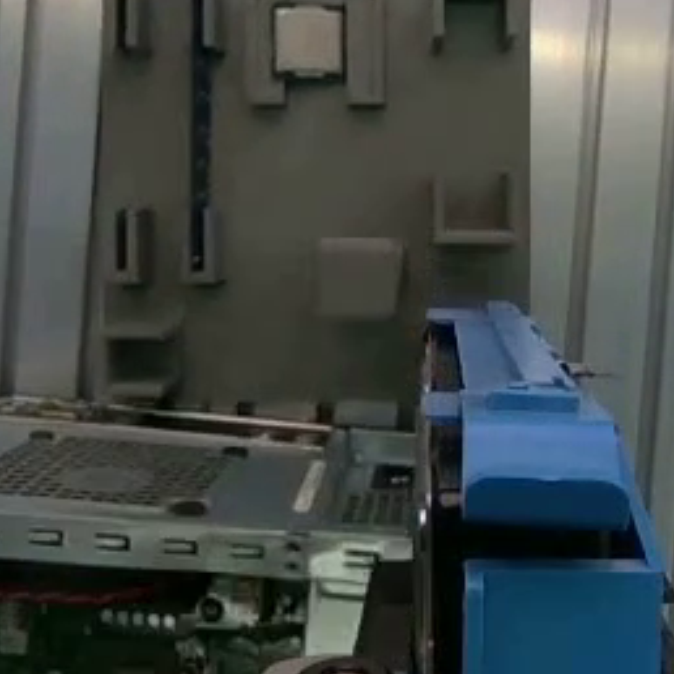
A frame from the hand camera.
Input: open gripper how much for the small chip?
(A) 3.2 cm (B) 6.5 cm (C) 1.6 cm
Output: A
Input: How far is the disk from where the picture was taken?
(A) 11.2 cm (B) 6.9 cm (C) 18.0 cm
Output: A
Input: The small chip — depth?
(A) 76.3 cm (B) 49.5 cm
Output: B
